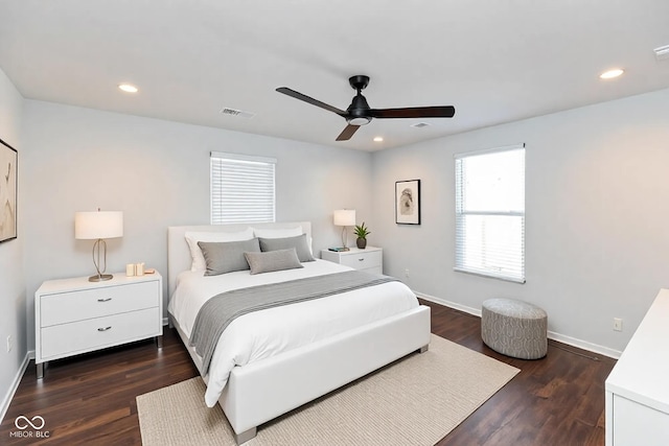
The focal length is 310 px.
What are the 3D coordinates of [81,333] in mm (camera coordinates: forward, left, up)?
(2713, 2231, -975)

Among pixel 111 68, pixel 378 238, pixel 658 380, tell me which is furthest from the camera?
pixel 378 238

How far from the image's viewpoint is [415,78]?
97.4 inches

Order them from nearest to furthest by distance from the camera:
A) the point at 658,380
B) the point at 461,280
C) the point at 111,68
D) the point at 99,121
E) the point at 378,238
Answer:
the point at 658,380 → the point at 111,68 → the point at 99,121 → the point at 461,280 → the point at 378,238

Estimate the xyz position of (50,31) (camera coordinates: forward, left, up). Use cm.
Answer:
(181, 167, 113)

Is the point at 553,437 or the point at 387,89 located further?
the point at 387,89

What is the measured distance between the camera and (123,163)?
3.40 m

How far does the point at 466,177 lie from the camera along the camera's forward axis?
13.9 feet

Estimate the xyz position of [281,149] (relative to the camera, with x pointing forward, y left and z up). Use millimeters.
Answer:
(4551, 779, 1080)

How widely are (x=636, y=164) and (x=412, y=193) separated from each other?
8.39ft

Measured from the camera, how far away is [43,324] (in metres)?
2.56

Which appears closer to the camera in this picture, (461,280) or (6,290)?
(6,290)

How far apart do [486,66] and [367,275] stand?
2112 mm

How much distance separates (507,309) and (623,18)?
2.43m

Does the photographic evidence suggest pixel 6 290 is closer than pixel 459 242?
Yes

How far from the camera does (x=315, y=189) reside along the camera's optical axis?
494 cm

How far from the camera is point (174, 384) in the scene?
8.14 ft

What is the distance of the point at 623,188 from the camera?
290 cm

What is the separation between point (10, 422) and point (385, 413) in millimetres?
2500

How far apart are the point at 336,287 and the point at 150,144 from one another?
2715 millimetres

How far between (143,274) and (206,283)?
0.78 metres

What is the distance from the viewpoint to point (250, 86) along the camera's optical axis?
262cm

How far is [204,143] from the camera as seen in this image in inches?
154
